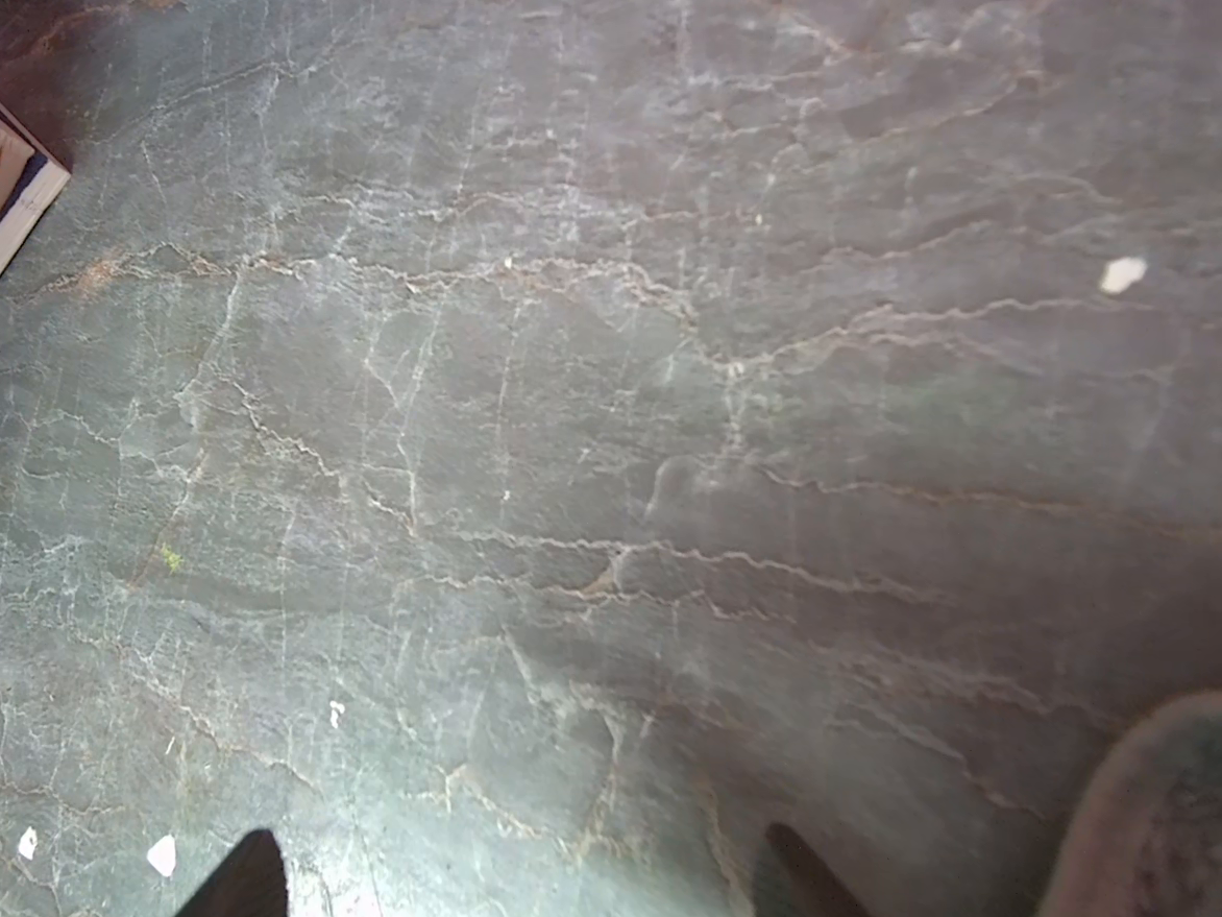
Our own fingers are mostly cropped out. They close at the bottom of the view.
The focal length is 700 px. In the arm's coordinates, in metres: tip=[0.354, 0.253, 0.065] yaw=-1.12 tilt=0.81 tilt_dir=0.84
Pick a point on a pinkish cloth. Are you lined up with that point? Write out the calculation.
Pinkish cloth: at (1216, 901)
Going straight down, the gripper lands at: (612, 818)
Offset right in the picture ≈ 0.095 m
Offset up in the picture ≈ -0.005 m
Picture right, in the arm's axes = (cos(yaw), sin(yaw)) = (cos(-1.12), sin(-1.12)) = (0.436, -0.900)
Picture up, in the arm's axes = (-sin(yaw), cos(yaw)) = (0.900, 0.436)
Move = offset right · picture right + offset up · picture up = 0.095 · (0.436, -0.900) + (-0.005) · (0.900, 0.436) = (0.037, -0.088) m
Target = tip + move = (0.354, 0.253) + (0.037, -0.088) = (0.391, 0.165) m
Length of the move = √(0.037² + (-0.088)²) = 0.095 m
Lined up (within 0.02 m)? 0.095 ≥ 0.02, so no
